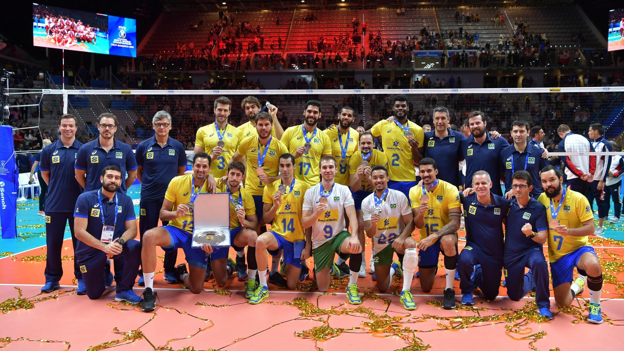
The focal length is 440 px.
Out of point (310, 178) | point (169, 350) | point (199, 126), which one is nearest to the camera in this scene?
point (169, 350)

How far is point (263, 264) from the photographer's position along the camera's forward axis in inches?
227

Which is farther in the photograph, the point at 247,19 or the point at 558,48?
the point at 247,19

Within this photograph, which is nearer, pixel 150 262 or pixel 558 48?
pixel 150 262

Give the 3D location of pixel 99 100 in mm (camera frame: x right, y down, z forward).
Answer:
(-11131, -3957, 22812)

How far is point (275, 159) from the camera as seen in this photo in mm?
6711

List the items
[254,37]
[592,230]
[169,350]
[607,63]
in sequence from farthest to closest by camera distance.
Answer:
[254,37] → [607,63] → [592,230] → [169,350]

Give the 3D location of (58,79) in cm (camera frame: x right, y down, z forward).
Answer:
(-1545, -586, 2648)

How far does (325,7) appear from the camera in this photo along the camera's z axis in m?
36.4

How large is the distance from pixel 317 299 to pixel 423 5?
34.5 m

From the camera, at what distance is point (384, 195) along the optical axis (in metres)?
6.04

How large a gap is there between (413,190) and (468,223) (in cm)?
86

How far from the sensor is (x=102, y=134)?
5.98m

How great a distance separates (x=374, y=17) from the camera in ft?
113

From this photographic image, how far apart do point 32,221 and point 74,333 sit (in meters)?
8.70

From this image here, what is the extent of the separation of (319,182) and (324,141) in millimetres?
821

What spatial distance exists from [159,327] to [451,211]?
394cm

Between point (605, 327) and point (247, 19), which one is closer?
point (605, 327)

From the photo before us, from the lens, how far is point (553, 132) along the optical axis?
64.8 feet

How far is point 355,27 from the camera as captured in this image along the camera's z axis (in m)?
33.2

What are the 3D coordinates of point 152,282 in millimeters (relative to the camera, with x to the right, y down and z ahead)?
(-2018, 1354, 5500)

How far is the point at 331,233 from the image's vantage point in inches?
239

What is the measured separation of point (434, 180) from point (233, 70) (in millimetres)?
23071
